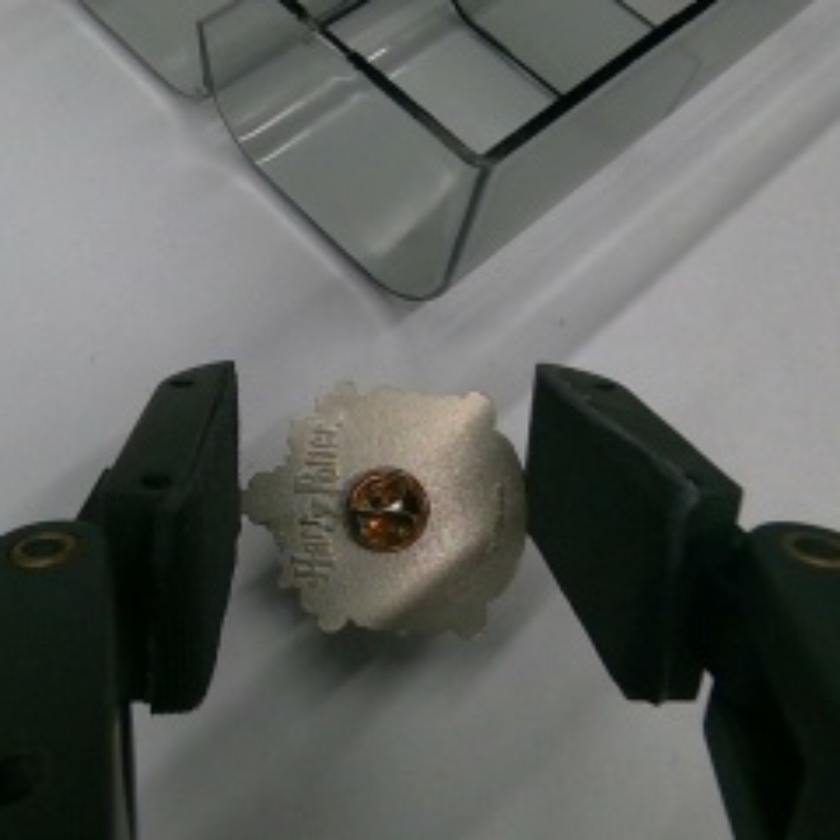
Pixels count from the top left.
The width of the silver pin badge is 0.035 m.
